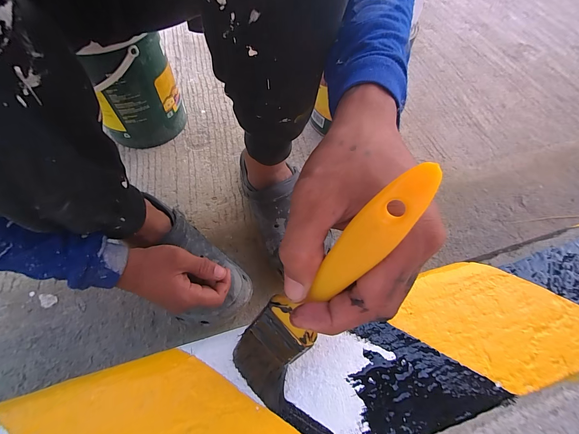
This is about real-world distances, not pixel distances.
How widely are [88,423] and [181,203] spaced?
0.37 m

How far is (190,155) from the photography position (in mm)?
568

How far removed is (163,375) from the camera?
20.6 cm

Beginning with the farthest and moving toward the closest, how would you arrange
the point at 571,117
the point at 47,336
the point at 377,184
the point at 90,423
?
1. the point at 571,117
2. the point at 47,336
3. the point at 90,423
4. the point at 377,184

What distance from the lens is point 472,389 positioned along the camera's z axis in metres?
0.20

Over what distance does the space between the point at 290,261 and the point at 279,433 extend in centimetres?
13.5

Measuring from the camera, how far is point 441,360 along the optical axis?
215mm

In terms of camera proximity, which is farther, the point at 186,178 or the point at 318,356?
the point at 186,178

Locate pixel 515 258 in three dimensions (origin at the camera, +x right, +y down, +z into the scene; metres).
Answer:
(0.214, 0.039, 0.260)

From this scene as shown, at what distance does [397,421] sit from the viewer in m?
0.20

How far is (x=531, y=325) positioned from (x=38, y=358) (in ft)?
1.97

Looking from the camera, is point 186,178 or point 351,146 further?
point 186,178

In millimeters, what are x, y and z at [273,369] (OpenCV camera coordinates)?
(-11, 105, 189)

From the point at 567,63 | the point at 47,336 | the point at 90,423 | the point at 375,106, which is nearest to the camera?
the point at 375,106

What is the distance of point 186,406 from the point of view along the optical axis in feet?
0.64

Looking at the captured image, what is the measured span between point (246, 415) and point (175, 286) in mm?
169

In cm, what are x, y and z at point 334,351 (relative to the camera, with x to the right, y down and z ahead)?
(3.6, 10.7, 21.7)

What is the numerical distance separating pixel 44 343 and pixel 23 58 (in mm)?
446

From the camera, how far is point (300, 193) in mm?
144

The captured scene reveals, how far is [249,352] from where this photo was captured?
0.19 metres

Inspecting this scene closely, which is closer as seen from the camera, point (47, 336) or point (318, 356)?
point (318, 356)

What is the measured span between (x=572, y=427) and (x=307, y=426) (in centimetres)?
18.8

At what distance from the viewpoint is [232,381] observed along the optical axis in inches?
8.08
